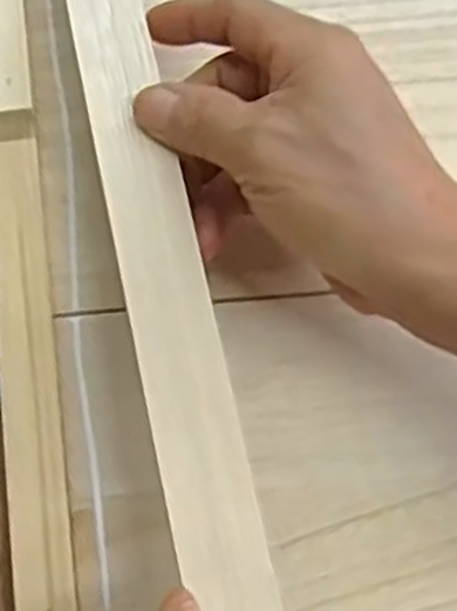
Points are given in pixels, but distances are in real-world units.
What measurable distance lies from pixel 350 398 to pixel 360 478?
0.029 metres

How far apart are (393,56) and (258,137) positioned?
133 mm

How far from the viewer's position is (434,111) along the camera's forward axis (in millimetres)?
394

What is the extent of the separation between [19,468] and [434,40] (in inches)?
9.51

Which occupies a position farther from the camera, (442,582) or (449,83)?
(449,83)

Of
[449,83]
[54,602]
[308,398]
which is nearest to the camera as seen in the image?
[54,602]

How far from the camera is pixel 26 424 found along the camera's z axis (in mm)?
330

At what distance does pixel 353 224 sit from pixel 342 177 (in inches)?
0.55

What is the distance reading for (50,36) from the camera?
0.376 metres

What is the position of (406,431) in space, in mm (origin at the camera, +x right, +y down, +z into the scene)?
(63, 46, 351)

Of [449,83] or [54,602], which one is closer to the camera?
[54,602]

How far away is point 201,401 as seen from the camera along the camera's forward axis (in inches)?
11.81

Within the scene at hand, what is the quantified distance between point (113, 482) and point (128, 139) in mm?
120

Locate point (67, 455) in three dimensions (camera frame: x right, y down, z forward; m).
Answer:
(-0.057, 0.053, 0.330)

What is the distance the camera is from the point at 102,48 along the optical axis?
34.4 centimetres

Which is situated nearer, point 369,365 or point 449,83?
point 369,365

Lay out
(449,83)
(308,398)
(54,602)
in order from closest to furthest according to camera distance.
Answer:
(54,602) → (308,398) → (449,83)

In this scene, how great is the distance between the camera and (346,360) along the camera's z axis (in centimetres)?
35.6

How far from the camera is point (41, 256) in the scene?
34.9cm

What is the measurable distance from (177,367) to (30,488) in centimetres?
7.1

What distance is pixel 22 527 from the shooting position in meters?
0.318

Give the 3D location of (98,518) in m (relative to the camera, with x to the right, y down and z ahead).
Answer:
(-0.045, 0.074, 0.326)

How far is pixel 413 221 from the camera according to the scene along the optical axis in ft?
0.918
